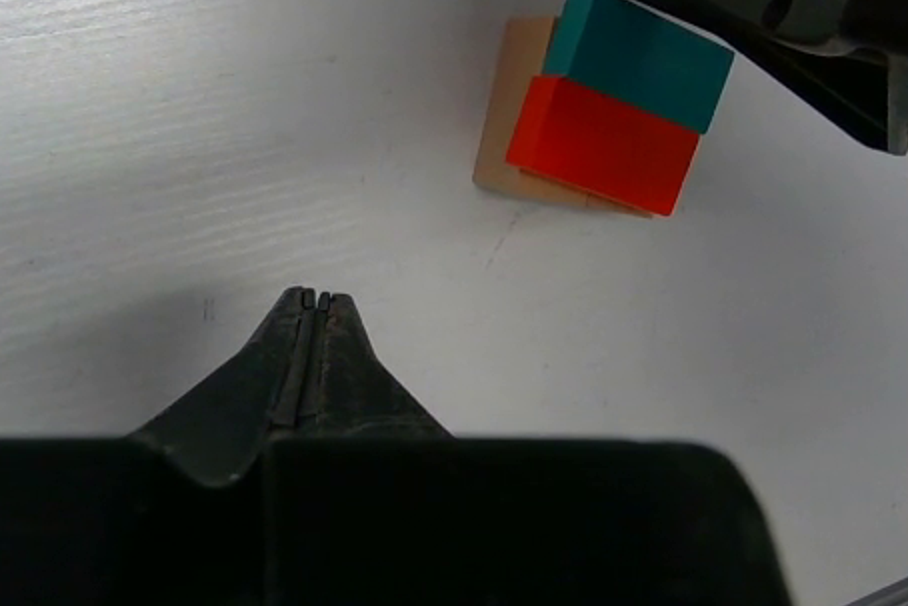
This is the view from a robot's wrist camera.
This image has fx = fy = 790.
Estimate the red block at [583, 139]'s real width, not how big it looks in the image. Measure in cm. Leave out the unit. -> 2.5
